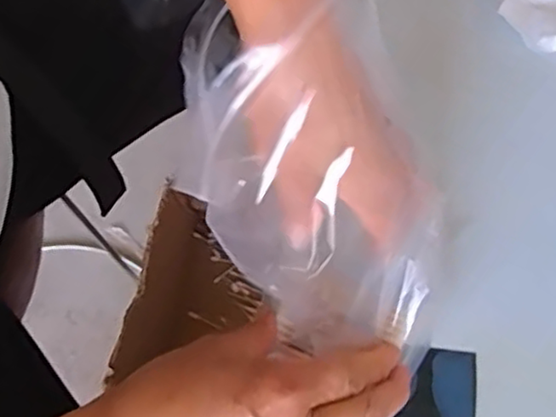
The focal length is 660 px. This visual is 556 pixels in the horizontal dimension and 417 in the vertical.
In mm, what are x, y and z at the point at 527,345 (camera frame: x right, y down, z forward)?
(146, 80, 376)

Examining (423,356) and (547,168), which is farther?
(547,168)

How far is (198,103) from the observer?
0.876ft

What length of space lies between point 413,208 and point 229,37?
4.73 inches

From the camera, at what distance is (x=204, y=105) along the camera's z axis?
266mm

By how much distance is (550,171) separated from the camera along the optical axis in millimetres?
420

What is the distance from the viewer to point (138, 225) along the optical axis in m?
0.915

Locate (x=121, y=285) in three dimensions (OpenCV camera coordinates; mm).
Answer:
(-205, 101, 909)

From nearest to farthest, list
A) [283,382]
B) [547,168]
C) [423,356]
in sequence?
1. [283,382]
2. [423,356]
3. [547,168]

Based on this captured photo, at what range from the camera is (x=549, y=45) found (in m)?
0.454

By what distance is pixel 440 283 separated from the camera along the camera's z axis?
0.393 meters

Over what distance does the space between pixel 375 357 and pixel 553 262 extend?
131 millimetres

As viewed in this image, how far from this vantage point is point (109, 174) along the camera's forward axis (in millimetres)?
473

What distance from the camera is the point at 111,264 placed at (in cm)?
91.8

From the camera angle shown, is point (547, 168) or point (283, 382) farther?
point (547, 168)

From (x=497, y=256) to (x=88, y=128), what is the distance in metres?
0.271

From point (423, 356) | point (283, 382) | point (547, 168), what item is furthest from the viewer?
point (547, 168)

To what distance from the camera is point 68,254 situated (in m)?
0.911

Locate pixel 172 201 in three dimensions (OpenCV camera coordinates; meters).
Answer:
(-0.135, -0.010, 0.875)

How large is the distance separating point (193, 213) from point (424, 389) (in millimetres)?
543

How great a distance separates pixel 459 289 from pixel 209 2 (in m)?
0.221
